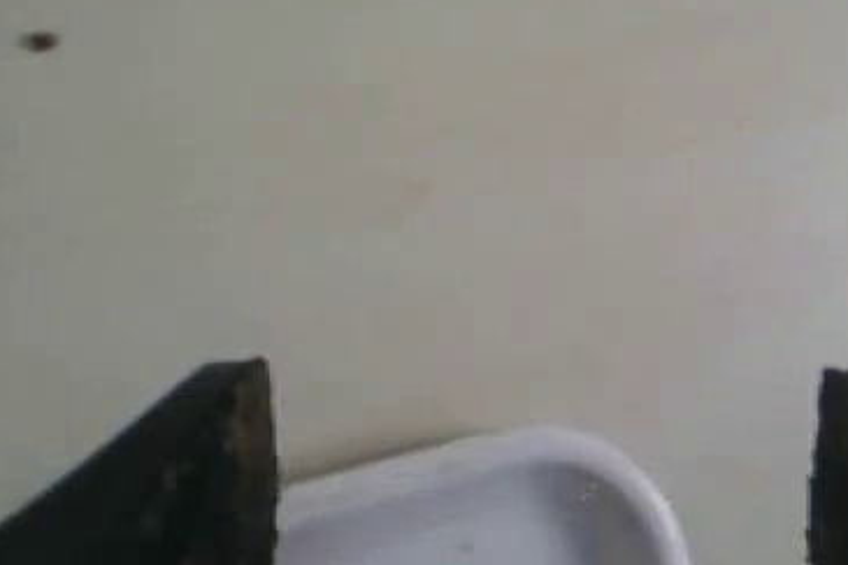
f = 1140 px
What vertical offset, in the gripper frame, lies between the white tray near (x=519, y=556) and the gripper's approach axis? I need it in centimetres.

8.5 cm down

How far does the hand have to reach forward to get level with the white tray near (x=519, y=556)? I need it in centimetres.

8.4 cm

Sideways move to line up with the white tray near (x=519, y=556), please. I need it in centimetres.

0.7 cm left

